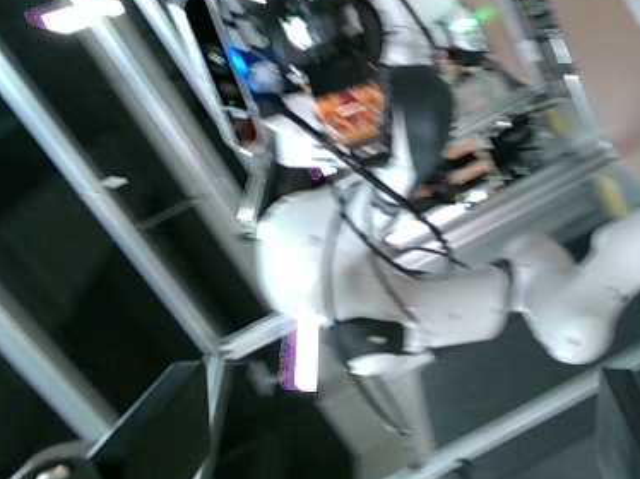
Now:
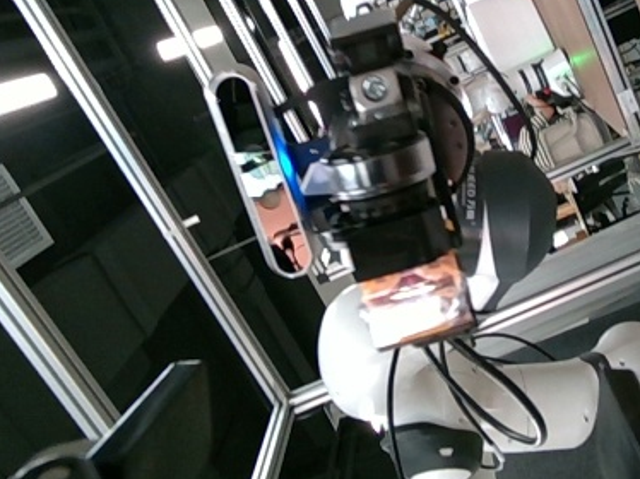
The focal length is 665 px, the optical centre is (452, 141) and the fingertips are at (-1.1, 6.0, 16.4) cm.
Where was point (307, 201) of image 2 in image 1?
[257, 96]
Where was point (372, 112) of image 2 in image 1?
out of view
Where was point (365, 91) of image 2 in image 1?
out of view
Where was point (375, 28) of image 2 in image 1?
out of view
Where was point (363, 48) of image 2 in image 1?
out of view
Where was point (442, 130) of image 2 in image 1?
[360, 31]
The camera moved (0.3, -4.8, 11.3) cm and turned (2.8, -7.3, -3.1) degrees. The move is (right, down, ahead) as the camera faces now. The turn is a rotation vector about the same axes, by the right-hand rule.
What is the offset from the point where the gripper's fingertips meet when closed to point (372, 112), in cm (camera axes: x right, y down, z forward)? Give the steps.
Match in image 1: out of view, so can't triangulate
Estimated depth ~ 22.4 cm
Right of the camera = (x - centre x) * depth / focal length = (372 - 452) * 22.4 / 665 = -2.7 cm
Down from the camera = (y - centre y) * depth / focal length = (112 - 141) * 22.4 / 665 = -1.0 cm
From the fingertips = (right, down, depth) - fingertips = (-2.7, -1.0, 22.4) - (-1.1, 6.0, 16.4) = (-1.6, -7.0, 6.0) cm
Between the fingers? no
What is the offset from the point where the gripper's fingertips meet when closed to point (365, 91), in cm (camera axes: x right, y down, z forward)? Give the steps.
Match in image 1: out of view, so can't triangulate
Estimated depth ~ 22.7 cm
Right of the camera = (x - centre x) * depth / focal length = (365 - 452) * 22.7 / 665 = -3.0 cm
Down from the camera = (y - centre y) * depth / focal length = (91 - 141) * 22.7 / 665 = -1.7 cm
From the fingertips = (right, down, depth) - fingertips = (-3.0, -1.7, 22.7) - (-1.1, 6.0, 16.4) = (-1.9, -7.7, 6.3) cm
Between the fingers? no
